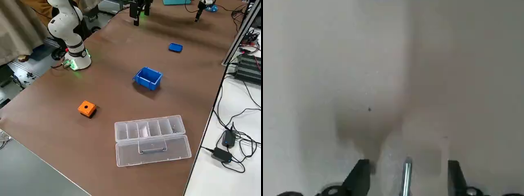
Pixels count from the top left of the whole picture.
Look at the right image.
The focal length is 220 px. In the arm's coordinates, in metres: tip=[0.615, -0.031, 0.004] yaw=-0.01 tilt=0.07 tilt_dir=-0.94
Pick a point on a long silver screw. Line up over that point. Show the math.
Long silver screw: at (405, 183)
Going straight down, the gripper lands at: (409, 163)
Error right in the image ≈ -0.004 m
Error up in the image ≈ -0.015 m
Image right, in the arm's axes = (cos(yaw), sin(yaw)) = (cos(-0.01), sin(-0.01)) = (1.000, -0.010)
Image up, in the arm's axes = (-sin(yaw), cos(yaw)) = (0.010, 1.000)
Move = error right * image right + error up * image up = -0.004 * (1.000, -0.010) + (-0.015) * (0.010, 1.000) = (-0.004, -0.015) m
New position = tip + move = (0.615, -0.031) + (-0.004, -0.015) = (0.611, -0.046) m
Distance to move = sqrt((-0.004)^2 + (-0.015)^2) = 0.016 m
Lined up before the move (within 0.02 m)? 0.016 < 0.02, so yes
